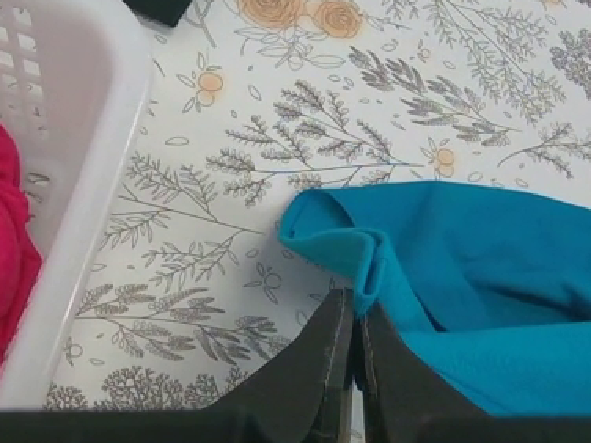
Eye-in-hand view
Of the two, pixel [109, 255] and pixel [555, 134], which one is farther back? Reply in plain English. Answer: Of pixel [109, 255] and pixel [555, 134], the more remote from the camera is pixel [555, 134].
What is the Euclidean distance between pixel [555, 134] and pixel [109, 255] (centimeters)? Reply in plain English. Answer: Straight-line distance, pixel [555, 134] to pixel [109, 255]: 27.1 centimeters.
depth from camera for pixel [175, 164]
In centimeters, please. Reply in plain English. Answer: The z-distance from the camera to pixel [175, 164] is 32.5 centimeters.
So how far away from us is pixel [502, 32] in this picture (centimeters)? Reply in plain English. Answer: The depth of pixel [502, 32] is 38.7 centimeters.
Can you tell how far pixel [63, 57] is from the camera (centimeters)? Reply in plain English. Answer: The range from the camera to pixel [63, 57] is 24.5 centimeters.
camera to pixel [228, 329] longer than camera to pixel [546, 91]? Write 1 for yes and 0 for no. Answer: 0
